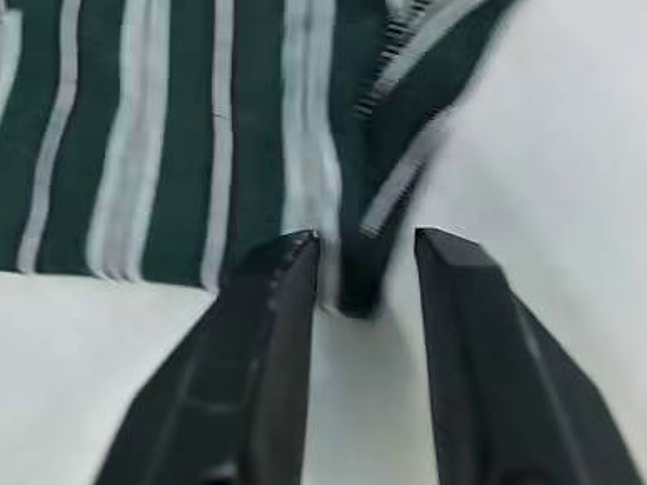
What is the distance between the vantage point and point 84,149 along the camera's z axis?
140 mm

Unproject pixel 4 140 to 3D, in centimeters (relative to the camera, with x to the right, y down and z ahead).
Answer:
(-8.9, -2.9, 14.7)

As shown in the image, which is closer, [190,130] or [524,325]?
[524,325]

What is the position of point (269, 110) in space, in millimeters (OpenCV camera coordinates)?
(-13, -31, 121)

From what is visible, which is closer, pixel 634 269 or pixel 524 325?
pixel 524 325

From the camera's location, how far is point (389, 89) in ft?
0.367

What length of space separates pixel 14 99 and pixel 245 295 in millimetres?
119

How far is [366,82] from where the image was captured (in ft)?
0.370

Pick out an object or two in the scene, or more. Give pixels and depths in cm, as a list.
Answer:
- sleeve hem (389, 237): 10.8 cm

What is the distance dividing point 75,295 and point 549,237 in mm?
115

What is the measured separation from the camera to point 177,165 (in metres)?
0.128

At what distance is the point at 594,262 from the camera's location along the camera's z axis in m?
0.101

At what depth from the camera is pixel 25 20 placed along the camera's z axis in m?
0.154

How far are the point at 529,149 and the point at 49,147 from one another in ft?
0.408

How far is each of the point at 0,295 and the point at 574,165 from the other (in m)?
0.143

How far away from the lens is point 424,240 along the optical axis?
0.096 m

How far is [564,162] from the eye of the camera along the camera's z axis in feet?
0.343
